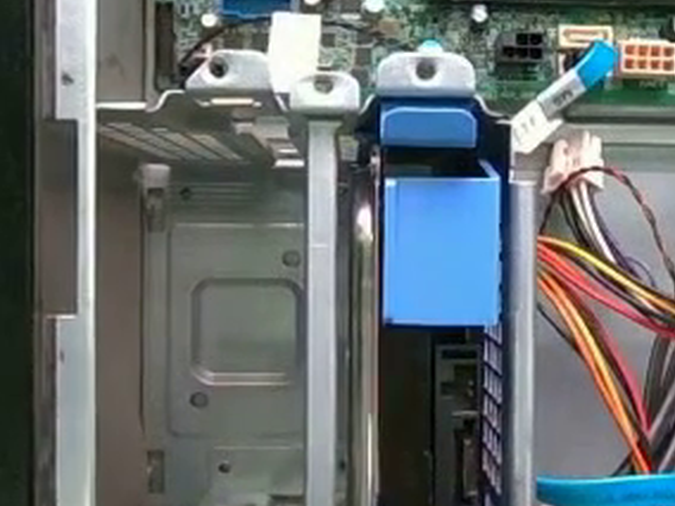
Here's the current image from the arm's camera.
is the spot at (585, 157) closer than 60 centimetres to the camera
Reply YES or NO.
YES
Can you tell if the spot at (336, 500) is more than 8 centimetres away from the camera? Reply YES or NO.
YES
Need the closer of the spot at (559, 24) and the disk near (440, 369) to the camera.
disk near (440, 369)
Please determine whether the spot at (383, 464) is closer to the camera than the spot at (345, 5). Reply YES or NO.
YES
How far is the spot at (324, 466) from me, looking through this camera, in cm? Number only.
17.1
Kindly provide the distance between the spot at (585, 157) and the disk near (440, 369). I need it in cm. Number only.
15.4
